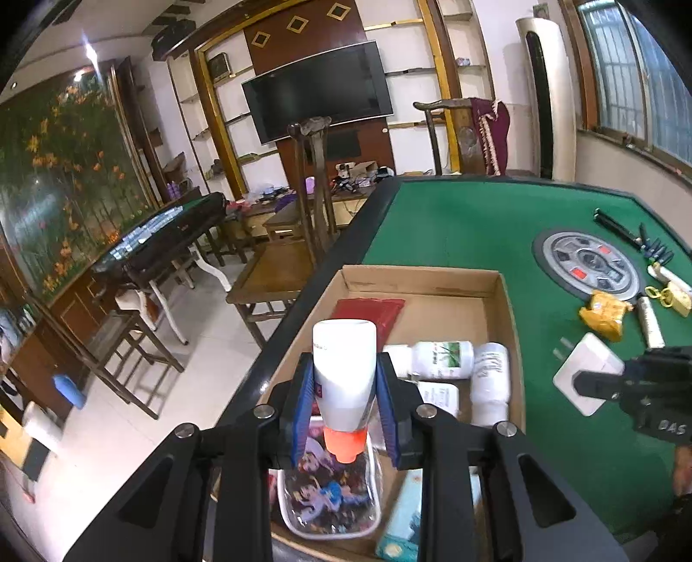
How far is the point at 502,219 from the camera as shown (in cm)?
44.2

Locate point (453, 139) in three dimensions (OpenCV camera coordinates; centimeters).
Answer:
(87.7, -122.9, 177.7)

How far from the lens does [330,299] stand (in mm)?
320

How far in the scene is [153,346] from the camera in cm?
154.3

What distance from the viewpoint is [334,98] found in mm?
1772

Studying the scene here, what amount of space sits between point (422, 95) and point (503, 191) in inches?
70.19

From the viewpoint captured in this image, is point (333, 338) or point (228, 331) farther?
point (228, 331)

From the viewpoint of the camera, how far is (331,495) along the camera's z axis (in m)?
0.140

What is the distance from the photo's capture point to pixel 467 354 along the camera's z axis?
0.666 ft

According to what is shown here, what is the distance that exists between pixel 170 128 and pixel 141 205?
1000 millimetres

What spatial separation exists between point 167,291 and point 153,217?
96.4cm

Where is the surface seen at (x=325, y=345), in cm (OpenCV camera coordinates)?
(-0.8, 2.1, 10.0)

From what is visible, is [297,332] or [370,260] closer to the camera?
[297,332]

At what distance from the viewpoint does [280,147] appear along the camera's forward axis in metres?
2.260

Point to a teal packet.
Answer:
(402, 519)

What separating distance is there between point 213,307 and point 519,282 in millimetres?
1968

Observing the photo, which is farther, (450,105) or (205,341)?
(205,341)

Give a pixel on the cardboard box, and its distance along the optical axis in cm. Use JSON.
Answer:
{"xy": [502, 314], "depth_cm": 24.1}

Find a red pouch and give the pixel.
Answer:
(372, 314)

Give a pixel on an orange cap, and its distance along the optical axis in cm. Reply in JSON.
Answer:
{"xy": [345, 442], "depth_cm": 10.8}

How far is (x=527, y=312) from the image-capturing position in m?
0.262
